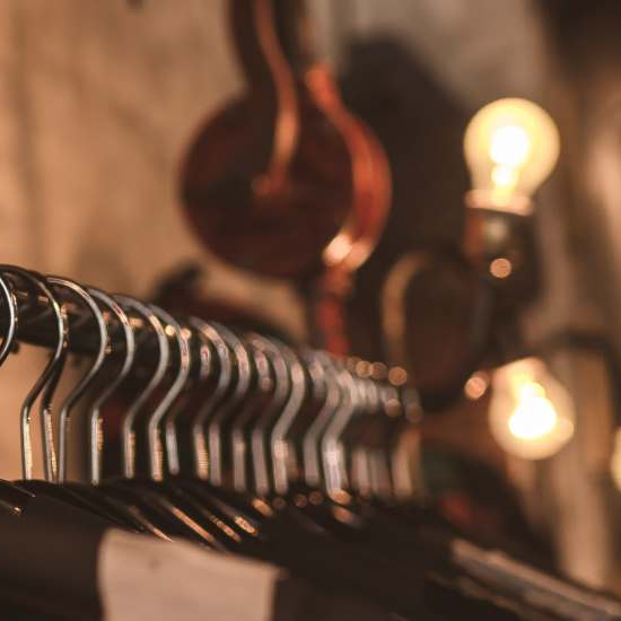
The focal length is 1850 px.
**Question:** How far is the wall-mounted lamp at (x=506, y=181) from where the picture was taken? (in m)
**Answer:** 1.46 m

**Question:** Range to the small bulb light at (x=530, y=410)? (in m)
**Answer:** 1.79 m

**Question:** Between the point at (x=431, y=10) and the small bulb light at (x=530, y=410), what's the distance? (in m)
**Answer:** 0.71 m

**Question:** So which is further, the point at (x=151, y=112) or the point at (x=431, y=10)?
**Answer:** the point at (x=431, y=10)

